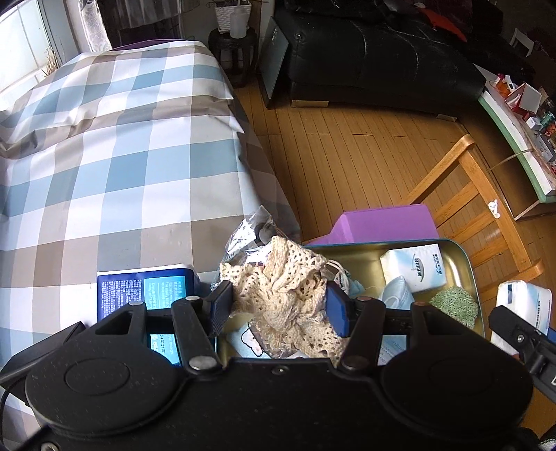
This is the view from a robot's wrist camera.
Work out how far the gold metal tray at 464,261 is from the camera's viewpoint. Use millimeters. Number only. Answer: 258
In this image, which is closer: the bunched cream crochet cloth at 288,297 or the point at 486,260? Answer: bunched cream crochet cloth at 288,297
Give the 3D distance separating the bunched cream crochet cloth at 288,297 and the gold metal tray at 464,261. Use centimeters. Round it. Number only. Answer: 26
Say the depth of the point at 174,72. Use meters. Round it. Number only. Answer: 0.41
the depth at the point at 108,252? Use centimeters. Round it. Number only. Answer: 25
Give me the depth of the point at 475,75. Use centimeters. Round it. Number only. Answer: 78
